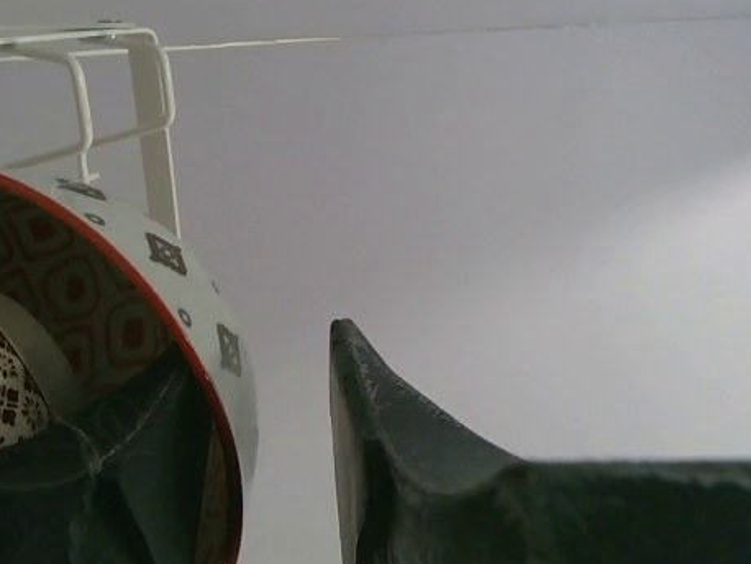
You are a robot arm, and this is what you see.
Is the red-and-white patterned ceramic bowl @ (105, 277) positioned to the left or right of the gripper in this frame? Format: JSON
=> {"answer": "left"}
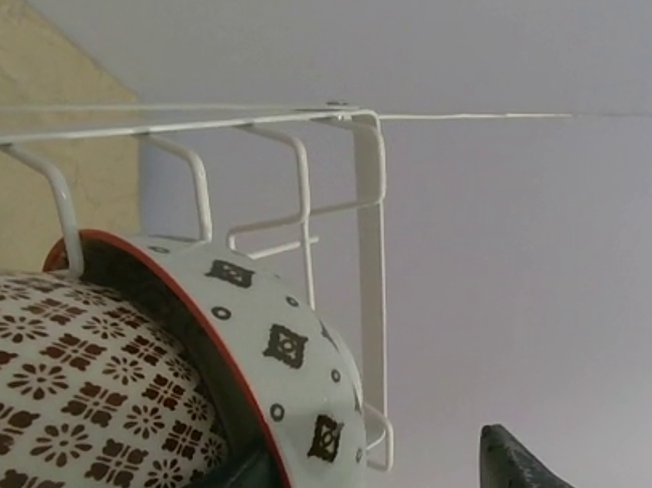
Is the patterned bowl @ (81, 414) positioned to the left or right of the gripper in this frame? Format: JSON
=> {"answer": "left"}
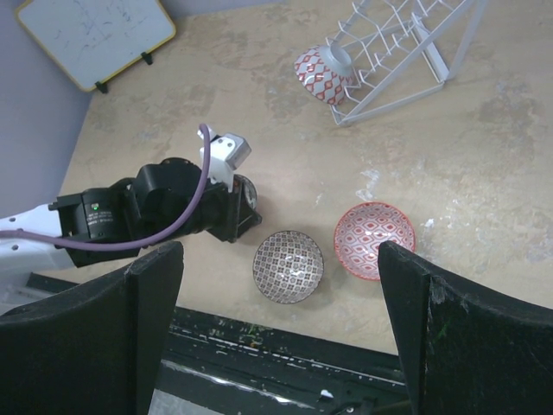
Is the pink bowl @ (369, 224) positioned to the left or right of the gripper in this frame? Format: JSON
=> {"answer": "right"}
